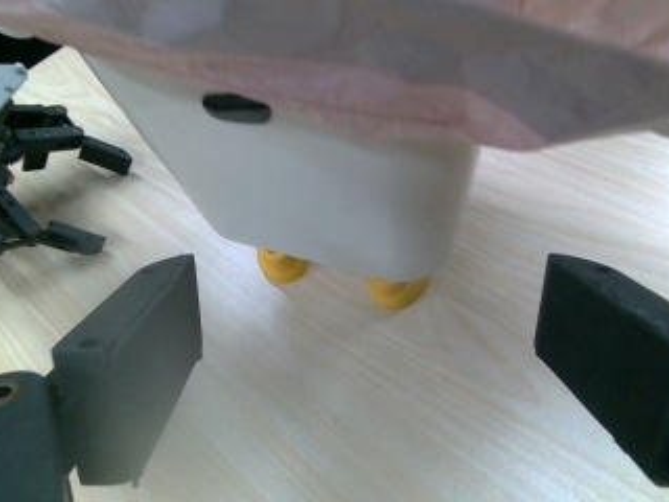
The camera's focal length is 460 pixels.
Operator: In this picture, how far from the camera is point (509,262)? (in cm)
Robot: 29.8 centimetres.
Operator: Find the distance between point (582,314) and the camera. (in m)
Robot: 0.086 metres.
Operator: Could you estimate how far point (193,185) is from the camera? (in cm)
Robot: 21.2 centimetres.
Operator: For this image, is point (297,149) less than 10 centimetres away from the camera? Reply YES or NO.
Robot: NO.
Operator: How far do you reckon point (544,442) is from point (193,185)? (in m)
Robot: 0.222 metres.
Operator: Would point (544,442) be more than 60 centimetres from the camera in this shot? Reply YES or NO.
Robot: NO.
